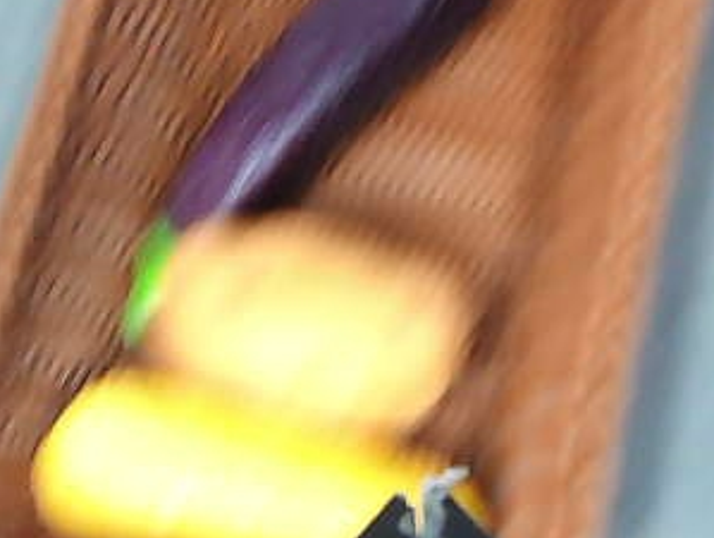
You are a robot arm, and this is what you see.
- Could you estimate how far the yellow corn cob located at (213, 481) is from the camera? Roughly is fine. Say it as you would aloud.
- Three hundred ten millimetres
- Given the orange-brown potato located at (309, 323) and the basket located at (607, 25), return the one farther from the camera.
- The basket
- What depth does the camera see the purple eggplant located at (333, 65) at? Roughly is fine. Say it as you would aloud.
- Three hundred forty-three millimetres
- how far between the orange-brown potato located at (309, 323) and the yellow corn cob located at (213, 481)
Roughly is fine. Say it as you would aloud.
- Fifty-four millimetres
